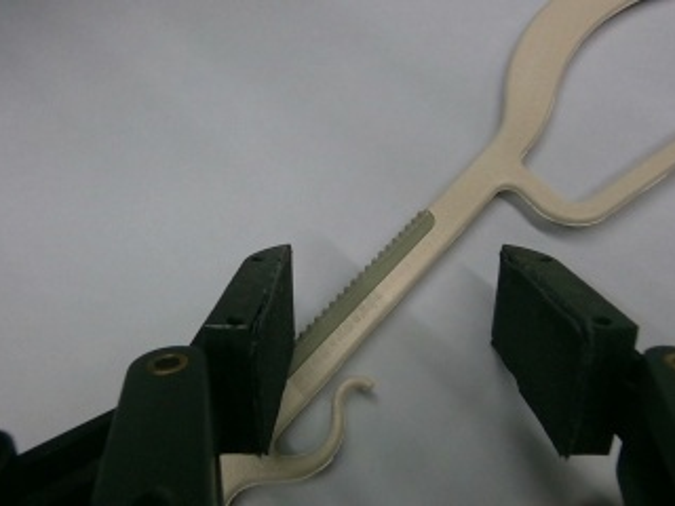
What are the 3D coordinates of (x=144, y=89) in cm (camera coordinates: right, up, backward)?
(-6.5, 5.5, -15.6)

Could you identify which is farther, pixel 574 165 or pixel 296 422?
pixel 574 165

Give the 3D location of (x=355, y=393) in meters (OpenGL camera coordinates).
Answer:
(0.004, -0.031, -0.102)

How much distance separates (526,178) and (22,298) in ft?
0.446

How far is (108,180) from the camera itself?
5.47 inches

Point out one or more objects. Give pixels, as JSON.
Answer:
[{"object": "hanger", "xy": [406, 258]}]

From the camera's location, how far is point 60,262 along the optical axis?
0.417 ft

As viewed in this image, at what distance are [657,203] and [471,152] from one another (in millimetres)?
50

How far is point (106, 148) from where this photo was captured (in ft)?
0.476

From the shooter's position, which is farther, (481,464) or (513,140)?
(513,140)

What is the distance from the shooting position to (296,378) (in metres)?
0.102

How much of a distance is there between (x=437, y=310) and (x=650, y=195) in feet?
0.217

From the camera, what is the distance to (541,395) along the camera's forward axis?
7.6 centimetres

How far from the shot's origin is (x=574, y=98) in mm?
134

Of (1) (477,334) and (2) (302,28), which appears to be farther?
(2) (302,28)

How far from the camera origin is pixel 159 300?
11.8 cm

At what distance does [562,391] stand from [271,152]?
0.332 ft

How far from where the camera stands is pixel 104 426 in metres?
0.063
